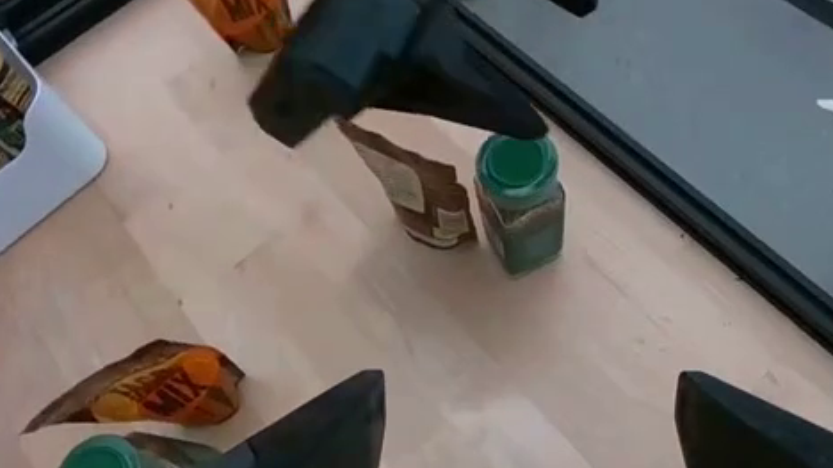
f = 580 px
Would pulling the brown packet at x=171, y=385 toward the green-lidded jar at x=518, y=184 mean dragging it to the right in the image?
yes
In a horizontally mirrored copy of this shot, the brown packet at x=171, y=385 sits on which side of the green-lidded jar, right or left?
right
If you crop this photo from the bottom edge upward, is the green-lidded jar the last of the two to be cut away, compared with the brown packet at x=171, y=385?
yes
